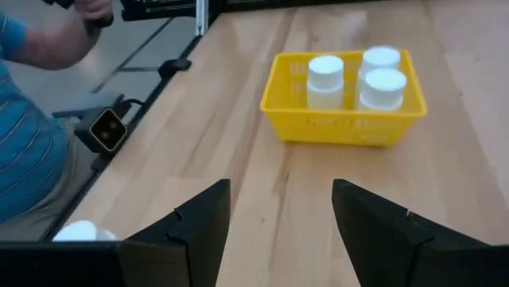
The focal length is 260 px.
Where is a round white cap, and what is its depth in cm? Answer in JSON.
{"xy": [326, 64], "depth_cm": 27.2}
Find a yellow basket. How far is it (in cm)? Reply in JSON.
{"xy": [347, 126], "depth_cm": 26.0}
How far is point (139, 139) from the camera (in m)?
0.36
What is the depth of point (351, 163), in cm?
27.2
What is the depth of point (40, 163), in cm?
67.2
